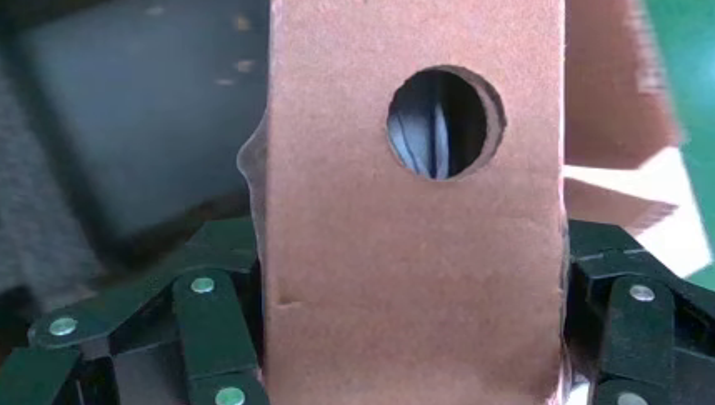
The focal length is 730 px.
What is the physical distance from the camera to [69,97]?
529 millimetres

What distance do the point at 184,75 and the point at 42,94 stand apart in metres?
0.10

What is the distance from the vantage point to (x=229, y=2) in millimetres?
550

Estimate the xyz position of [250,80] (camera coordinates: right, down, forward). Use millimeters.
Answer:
(-83, -95, 565)

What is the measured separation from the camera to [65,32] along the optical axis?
0.52m

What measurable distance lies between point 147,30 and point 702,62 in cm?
46.9

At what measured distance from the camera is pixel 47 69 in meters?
0.52

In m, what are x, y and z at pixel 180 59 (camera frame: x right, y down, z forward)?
(-0.133, -0.109, 0.547)

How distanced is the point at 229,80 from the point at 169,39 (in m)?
0.05

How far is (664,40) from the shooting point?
62.1cm

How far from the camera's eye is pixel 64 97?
1.733ft

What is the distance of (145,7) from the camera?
1.753 feet

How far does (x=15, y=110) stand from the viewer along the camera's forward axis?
0.42 m

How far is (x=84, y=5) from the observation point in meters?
0.52

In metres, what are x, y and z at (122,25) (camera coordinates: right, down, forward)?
(-0.173, -0.130, 0.531)
